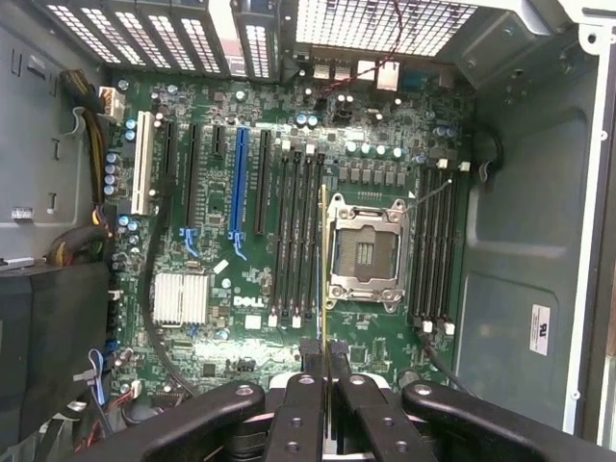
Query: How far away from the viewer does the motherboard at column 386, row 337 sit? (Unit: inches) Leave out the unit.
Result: 13.6
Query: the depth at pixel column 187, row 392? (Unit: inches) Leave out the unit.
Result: 13.0
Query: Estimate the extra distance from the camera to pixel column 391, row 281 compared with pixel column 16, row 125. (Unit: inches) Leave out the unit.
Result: 4.5
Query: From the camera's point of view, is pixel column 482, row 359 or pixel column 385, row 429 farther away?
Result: pixel column 482, row 359
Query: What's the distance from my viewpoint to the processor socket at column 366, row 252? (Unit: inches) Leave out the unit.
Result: 13.4
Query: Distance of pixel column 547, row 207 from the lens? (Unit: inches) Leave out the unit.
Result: 9.7
